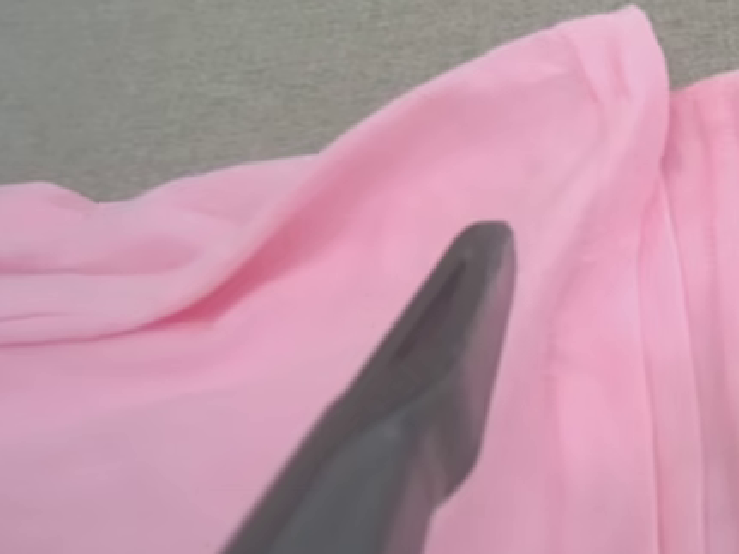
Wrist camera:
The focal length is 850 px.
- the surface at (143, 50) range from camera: 29.1 centimetres
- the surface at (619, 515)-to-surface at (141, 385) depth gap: 5.7 centimetres
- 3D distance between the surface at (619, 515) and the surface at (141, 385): 10.1 centimetres
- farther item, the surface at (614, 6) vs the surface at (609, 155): The surface at (614, 6)
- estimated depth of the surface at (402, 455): 7.8 centimetres
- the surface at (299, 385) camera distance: 17.7 centimetres
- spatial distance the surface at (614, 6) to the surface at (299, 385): 11.7 centimetres
